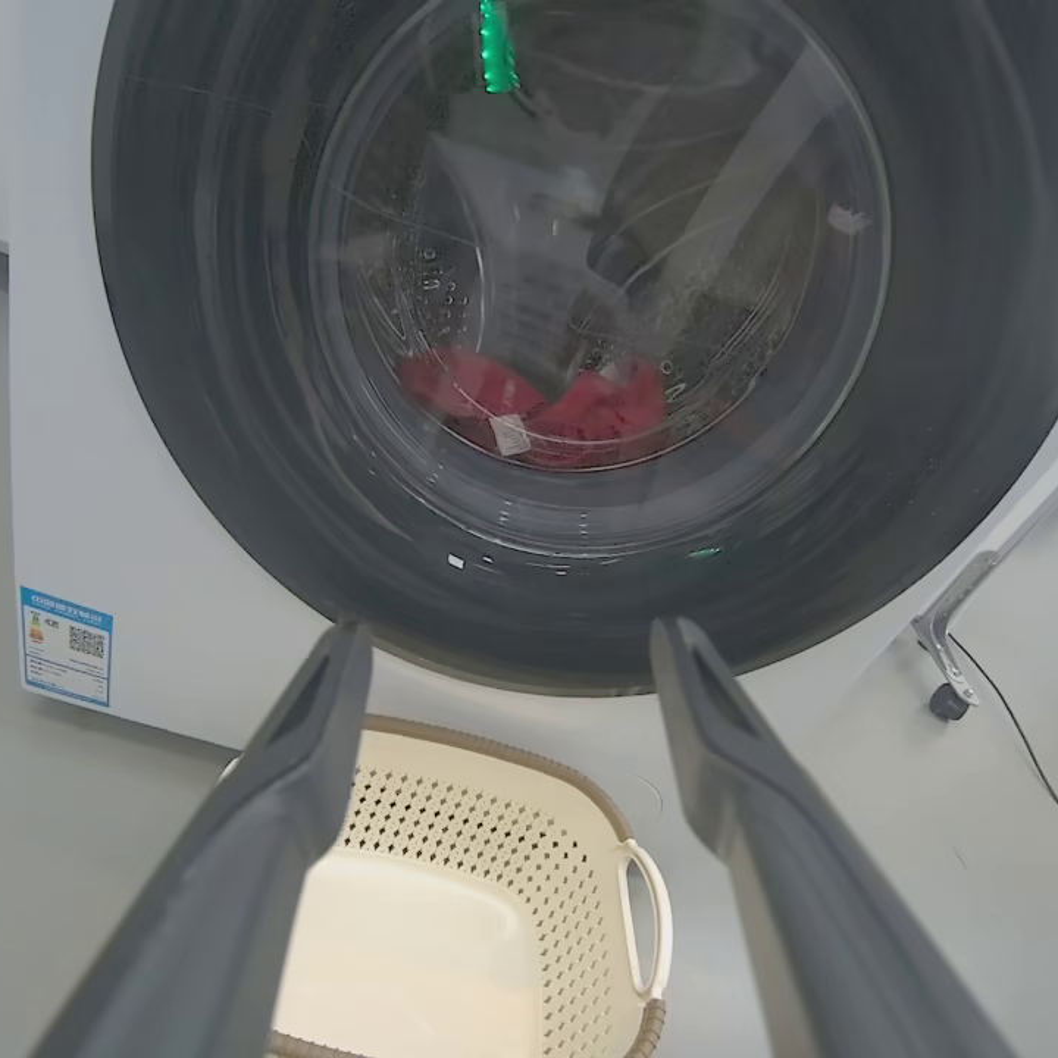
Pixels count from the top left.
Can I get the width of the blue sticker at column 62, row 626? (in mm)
62 mm.
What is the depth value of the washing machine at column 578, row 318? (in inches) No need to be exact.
17 in.
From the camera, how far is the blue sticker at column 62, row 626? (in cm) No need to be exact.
47 cm.
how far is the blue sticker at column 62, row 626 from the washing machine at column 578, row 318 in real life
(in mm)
391 mm.
